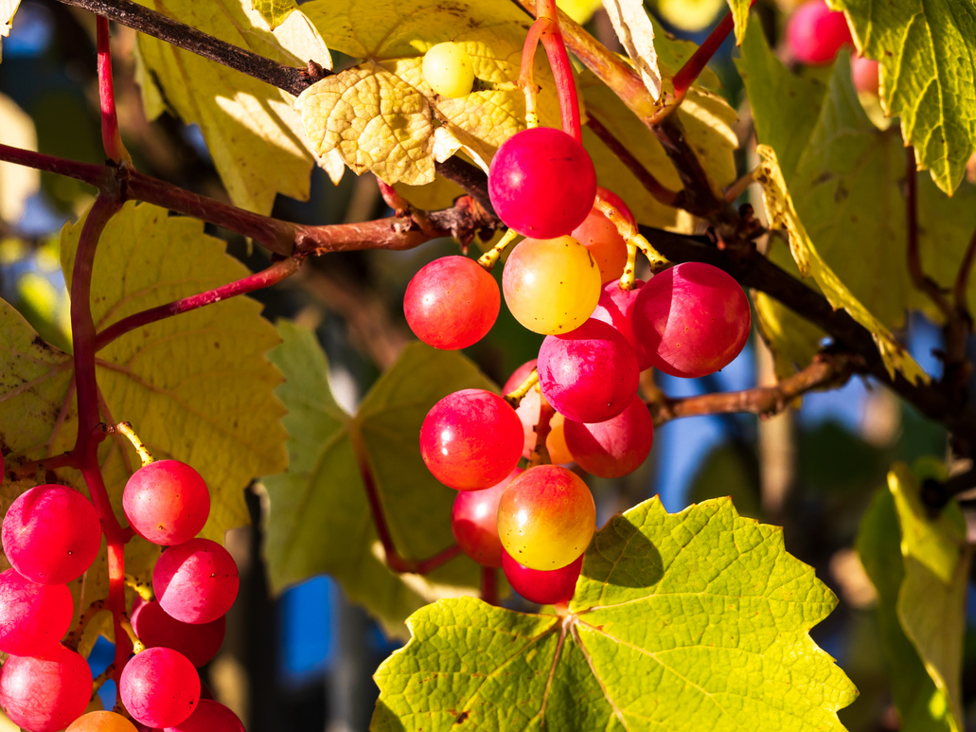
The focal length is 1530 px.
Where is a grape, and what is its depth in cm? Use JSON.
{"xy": [690, 321], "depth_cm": 22.9}
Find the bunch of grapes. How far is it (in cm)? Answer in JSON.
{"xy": [58, 681], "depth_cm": 23.5}
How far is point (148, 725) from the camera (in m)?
0.235
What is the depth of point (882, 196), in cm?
34.0
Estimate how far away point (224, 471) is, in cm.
28.5
